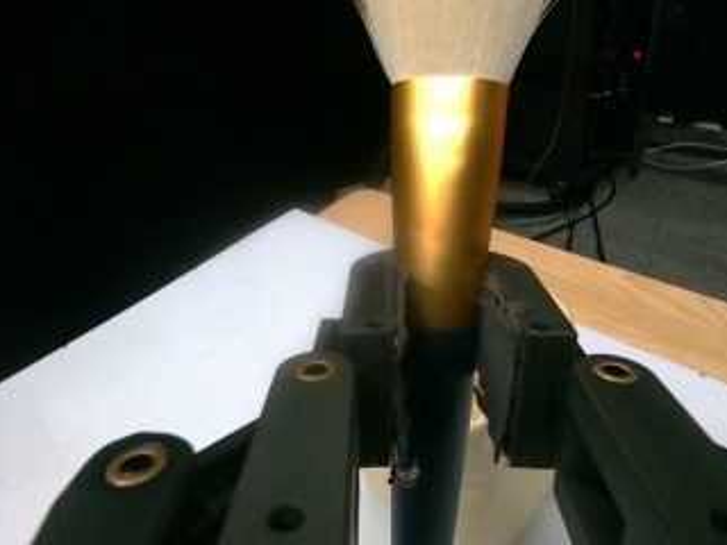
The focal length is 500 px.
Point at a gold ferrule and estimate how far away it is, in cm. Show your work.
Position in the image: (446, 107)
Endpoints: (449, 78), (449, 328)
Span in the image = 328 - 78 = 250 px
Real span ~ 4.4 cm
Depth = focal length * real span / span in the image = 500 * 4.4 / 250 = 8.8 cm
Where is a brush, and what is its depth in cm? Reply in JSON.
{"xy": [450, 42], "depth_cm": 7.8}
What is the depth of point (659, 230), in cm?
143.6
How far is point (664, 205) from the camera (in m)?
1.525
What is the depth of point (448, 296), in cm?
9.2
